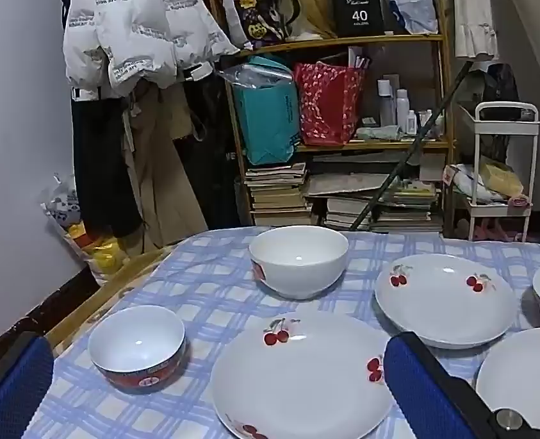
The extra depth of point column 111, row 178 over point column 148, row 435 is 0.809 m.
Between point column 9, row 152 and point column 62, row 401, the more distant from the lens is point column 9, row 152.
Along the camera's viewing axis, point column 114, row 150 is 1.122 m out.
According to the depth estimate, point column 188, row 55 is 1.001 m from the camera.
